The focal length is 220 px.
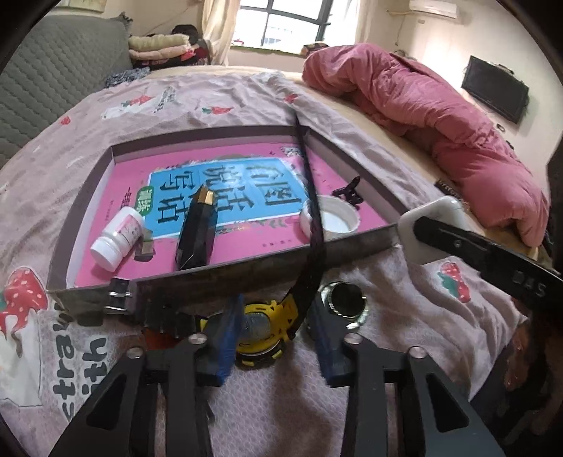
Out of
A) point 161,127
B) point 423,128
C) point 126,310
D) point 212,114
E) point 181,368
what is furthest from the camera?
point 423,128

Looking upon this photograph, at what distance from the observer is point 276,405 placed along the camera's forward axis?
10.2 centimetres

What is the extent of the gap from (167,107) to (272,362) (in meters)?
0.526

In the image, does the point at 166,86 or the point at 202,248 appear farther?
the point at 166,86

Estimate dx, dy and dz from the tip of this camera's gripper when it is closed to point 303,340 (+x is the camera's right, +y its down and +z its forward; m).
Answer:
(0.017, 0.033, 0.007)

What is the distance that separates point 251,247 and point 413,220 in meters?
0.128

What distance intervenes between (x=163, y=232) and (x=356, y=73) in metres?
0.879

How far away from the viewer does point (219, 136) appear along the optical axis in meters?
0.276

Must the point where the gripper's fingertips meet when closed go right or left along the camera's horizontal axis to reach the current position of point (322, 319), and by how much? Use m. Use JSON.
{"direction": "right", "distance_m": 0.021}

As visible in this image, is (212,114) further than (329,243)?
Yes

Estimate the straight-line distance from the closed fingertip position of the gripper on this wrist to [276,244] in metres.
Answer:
0.053

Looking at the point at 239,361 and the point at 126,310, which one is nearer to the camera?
the point at 126,310

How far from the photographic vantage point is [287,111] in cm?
47.6

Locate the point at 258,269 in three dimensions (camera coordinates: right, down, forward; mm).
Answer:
(-12, 17, 132)

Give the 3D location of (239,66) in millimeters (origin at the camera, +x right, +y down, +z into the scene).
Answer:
(-290, -1316, 1231)

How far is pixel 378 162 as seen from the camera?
350 millimetres

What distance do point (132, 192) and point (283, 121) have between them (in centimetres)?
33.3

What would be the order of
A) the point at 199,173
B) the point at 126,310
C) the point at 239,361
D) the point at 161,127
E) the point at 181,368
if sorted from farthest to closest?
1. the point at 161,127
2. the point at 199,173
3. the point at 239,361
4. the point at 126,310
5. the point at 181,368

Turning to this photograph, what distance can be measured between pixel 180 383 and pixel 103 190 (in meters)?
0.241

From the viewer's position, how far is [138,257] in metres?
0.143

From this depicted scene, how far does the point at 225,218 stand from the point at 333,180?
14.9 centimetres

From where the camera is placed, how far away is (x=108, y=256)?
0.379 ft

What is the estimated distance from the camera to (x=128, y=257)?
0.140 m

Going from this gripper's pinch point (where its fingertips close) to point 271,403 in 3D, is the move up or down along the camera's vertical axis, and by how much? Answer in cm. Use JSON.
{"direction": "down", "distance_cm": 6.2}

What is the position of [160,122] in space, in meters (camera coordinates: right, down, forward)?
(-0.219, -0.222, 0.321)

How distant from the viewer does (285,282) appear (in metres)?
0.159

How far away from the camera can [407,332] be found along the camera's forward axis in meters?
0.144
